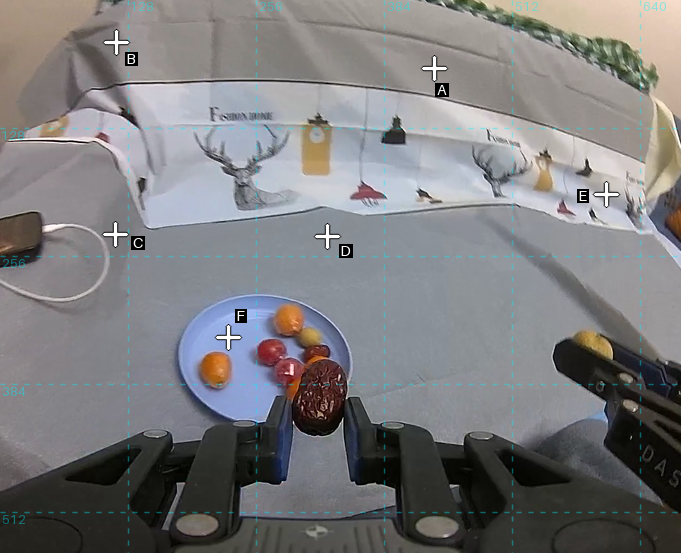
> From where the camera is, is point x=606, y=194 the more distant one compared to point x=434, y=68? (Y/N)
Y
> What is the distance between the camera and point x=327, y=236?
693 millimeters
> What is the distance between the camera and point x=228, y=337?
471 millimeters
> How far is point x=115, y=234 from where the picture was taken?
482 millimeters
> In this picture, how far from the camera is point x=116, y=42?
574 millimeters
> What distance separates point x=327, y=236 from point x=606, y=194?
917 millimeters
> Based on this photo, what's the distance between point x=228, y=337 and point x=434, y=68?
689 millimeters
